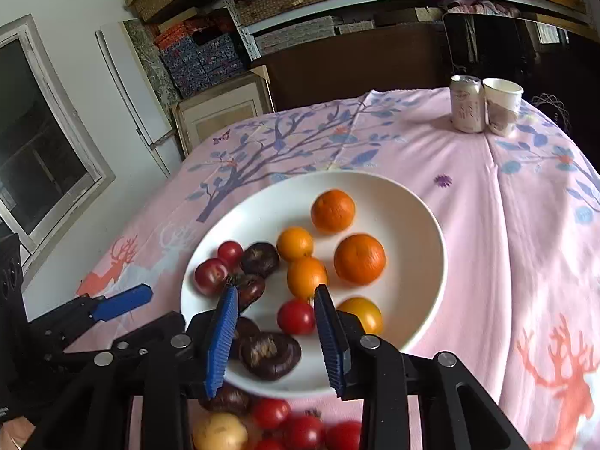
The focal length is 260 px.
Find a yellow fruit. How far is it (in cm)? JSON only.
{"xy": [295, 241], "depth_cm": 25.1}
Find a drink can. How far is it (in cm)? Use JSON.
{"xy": [468, 108], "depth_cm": 30.9}
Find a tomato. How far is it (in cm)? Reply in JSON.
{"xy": [297, 315], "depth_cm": 19.3}
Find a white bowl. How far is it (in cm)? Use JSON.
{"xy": [408, 290], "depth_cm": 19.6}
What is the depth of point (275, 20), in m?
0.96
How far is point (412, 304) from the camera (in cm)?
17.9
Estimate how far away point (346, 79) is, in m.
1.04
